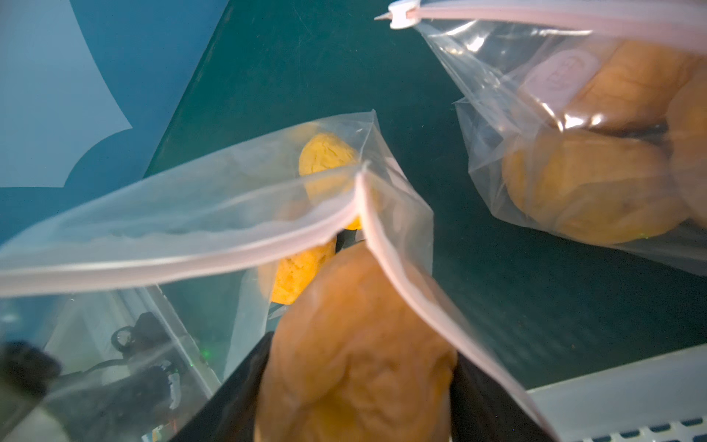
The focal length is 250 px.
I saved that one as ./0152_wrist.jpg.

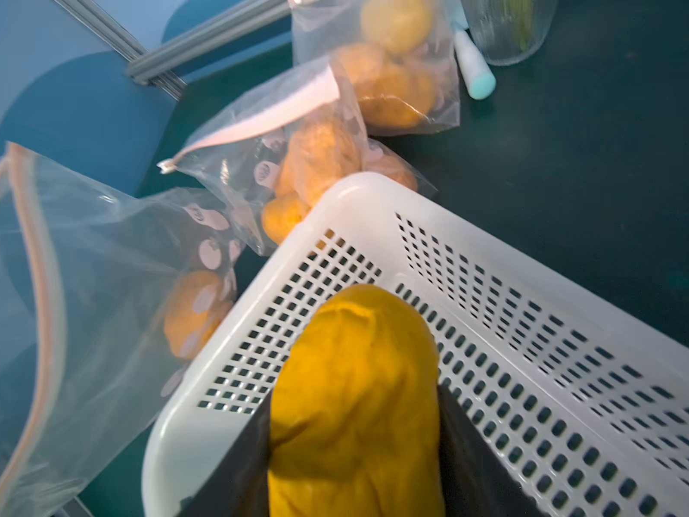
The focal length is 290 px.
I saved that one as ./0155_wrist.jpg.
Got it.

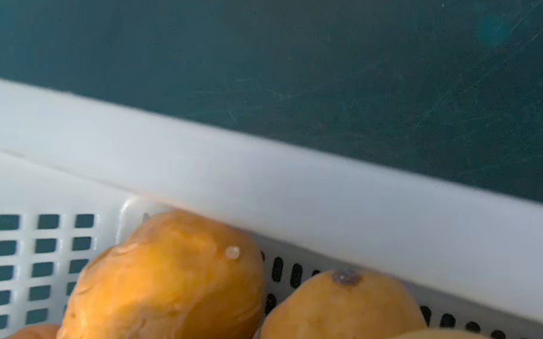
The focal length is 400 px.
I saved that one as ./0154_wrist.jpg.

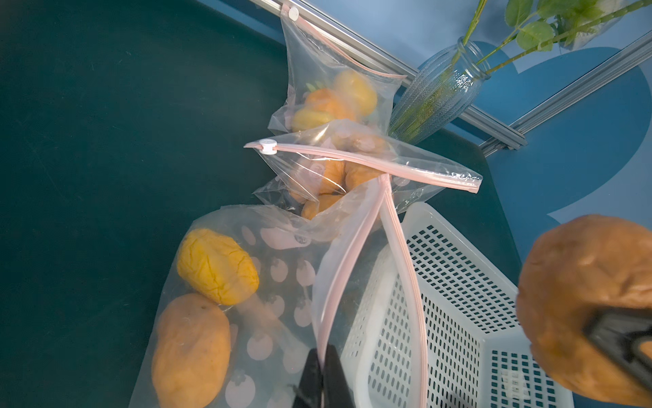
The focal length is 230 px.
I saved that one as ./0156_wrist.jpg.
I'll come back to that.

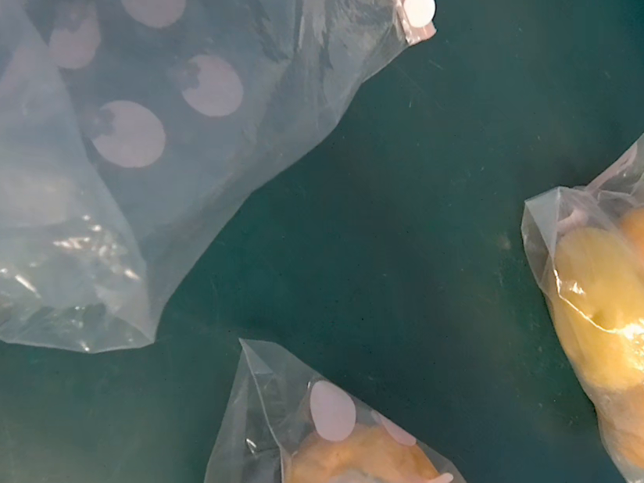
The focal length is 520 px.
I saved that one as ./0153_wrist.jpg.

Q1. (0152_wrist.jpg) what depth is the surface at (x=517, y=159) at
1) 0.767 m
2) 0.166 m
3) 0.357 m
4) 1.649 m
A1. 2) 0.166 m

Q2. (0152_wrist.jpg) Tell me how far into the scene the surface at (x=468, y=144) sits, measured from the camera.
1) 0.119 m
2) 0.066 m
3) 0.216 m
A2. 3) 0.216 m

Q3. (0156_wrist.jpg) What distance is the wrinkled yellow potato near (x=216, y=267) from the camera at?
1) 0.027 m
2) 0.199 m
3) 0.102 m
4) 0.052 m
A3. 2) 0.199 m

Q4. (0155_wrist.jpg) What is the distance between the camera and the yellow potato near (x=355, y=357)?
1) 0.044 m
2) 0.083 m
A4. 2) 0.083 m

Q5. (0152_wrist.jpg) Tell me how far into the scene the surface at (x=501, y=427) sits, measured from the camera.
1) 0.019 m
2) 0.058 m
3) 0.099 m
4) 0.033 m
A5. 2) 0.058 m

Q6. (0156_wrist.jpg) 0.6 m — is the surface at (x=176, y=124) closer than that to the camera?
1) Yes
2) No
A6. 1) Yes

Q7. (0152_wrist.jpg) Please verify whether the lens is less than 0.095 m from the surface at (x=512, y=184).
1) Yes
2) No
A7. 2) No

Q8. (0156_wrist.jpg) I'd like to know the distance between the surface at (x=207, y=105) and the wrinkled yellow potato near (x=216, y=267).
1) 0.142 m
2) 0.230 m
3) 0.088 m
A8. 2) 0.230 m

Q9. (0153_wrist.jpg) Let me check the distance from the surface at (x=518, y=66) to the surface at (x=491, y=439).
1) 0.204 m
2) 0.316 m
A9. 1) 0.204 m

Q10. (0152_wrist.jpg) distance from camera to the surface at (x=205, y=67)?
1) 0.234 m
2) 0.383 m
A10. 2) 0.383 m

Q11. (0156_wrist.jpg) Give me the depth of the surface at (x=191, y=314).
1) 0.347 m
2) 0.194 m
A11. 2) 0.194 m

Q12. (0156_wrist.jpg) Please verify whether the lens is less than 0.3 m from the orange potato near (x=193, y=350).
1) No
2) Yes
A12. 2) Yes

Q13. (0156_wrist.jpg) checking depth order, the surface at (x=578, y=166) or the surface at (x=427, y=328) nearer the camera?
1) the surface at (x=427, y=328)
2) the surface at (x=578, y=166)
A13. 1) the surface at (x=427, y=328)

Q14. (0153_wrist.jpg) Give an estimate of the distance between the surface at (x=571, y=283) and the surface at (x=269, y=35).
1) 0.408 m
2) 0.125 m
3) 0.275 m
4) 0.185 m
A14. 4) 0.185 m

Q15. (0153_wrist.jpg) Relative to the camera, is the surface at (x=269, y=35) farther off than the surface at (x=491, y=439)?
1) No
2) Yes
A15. 1) No

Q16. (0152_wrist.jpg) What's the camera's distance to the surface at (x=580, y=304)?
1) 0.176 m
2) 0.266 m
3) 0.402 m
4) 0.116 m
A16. 1) 0.176 m

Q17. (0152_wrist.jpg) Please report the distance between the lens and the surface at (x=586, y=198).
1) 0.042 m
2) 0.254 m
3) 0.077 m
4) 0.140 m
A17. 4) 0.140 m

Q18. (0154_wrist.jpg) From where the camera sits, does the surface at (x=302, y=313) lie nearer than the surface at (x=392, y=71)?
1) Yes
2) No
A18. 1) Yes

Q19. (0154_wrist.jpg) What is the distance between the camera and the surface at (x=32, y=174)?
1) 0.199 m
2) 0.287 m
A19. 1) 0.199 m

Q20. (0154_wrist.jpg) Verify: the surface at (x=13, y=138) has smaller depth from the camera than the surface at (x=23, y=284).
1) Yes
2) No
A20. 1) Yes

